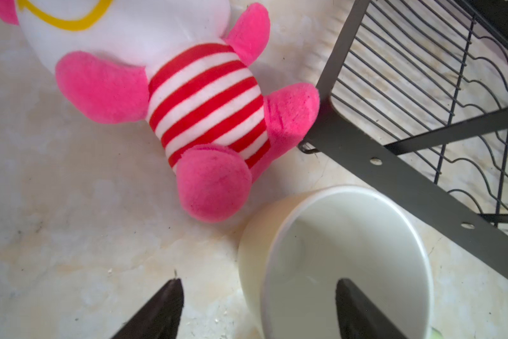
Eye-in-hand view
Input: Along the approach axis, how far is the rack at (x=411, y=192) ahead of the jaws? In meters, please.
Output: Around 0.084 m to go.
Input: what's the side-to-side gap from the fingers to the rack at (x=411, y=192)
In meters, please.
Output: About 0.124 m right, I think.
